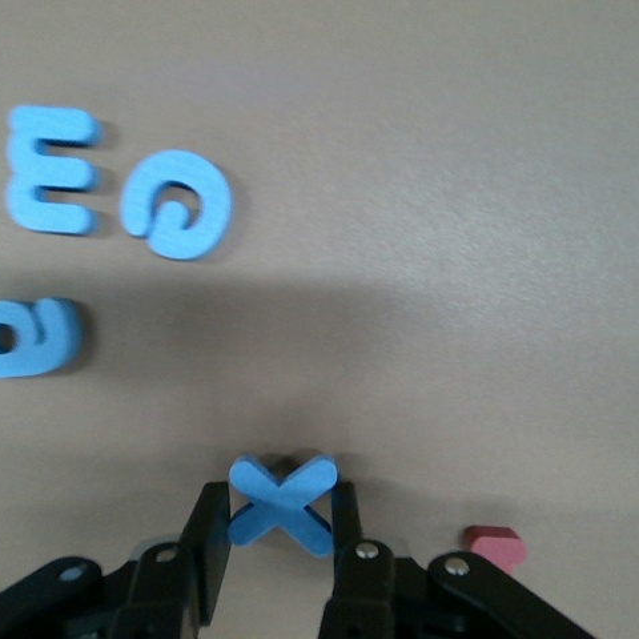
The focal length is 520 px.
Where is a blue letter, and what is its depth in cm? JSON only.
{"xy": [39, 172], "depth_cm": 15.2}
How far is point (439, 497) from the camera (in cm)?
16.3
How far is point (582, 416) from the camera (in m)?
0.160
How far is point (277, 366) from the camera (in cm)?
16.1
